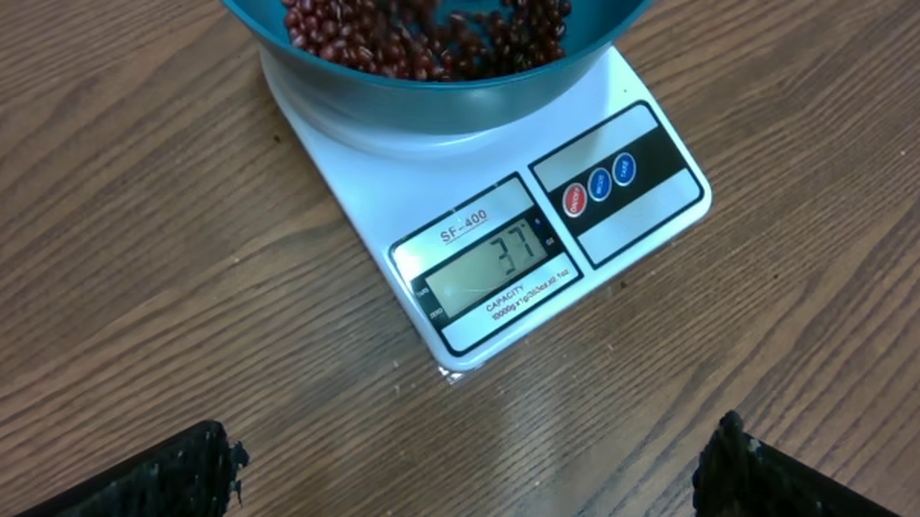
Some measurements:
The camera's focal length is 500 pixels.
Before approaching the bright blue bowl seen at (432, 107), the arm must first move 0.5 inches to the left and 2.0 inches up.
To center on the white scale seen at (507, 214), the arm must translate right.
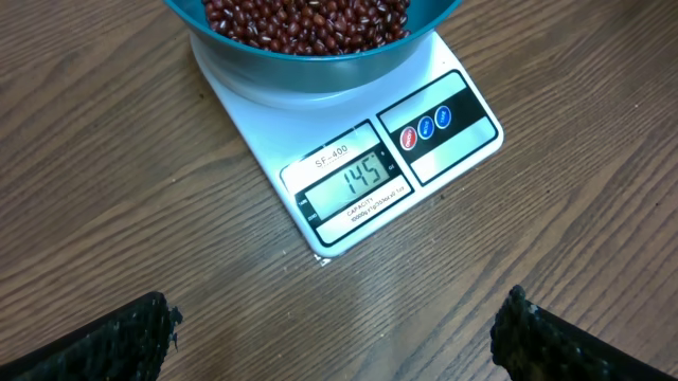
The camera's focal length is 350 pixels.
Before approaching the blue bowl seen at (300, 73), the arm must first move 0.7 inches to the left and 2.0 inches up.
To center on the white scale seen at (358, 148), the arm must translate right.
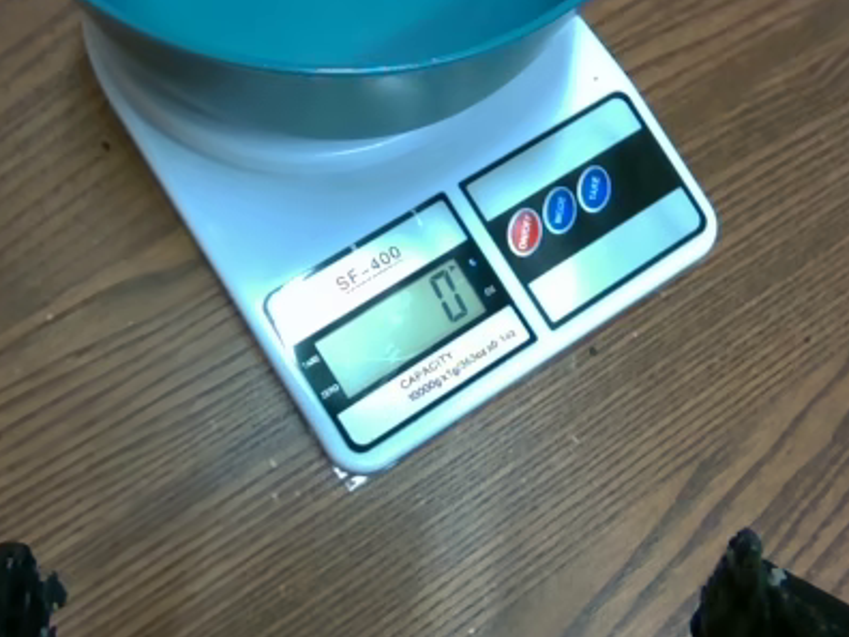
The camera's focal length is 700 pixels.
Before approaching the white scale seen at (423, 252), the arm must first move 0.5 inches to the right and 0.0 inches up.
